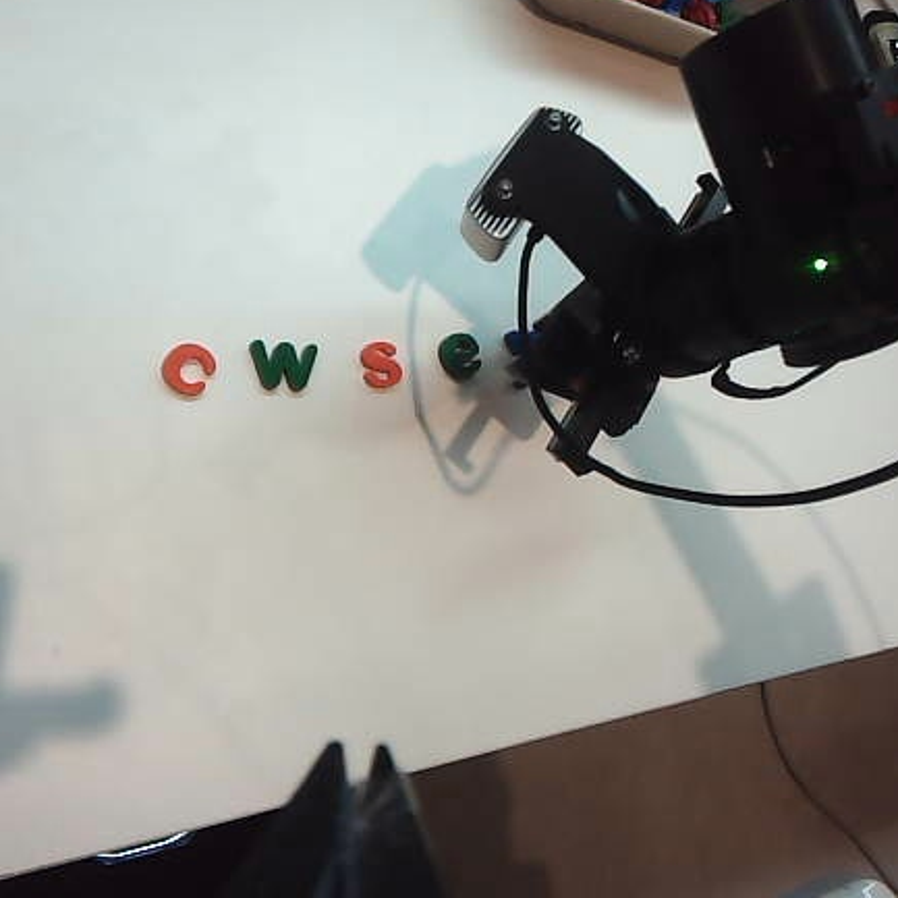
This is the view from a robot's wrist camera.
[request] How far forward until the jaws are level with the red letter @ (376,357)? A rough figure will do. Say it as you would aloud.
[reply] three hundred sixty-six millimetres
